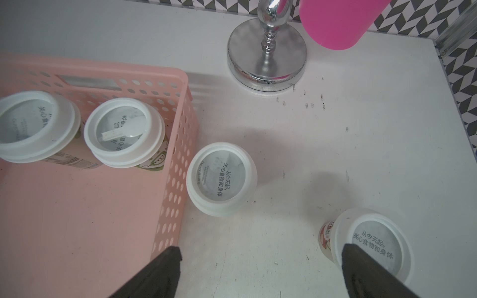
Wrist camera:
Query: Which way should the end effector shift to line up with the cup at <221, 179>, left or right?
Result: The cup at <221, 179>? left.
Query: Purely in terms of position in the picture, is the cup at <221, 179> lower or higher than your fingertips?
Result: In the picture, the cup at <221, 179> appears higher than the fingertips.
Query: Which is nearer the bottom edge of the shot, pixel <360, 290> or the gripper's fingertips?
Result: Pixel <360, 290> is nearer the bottom of the shot than the gripper's fingertips.
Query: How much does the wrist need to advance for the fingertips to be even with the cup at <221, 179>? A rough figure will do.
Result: I'd say 8 cm.
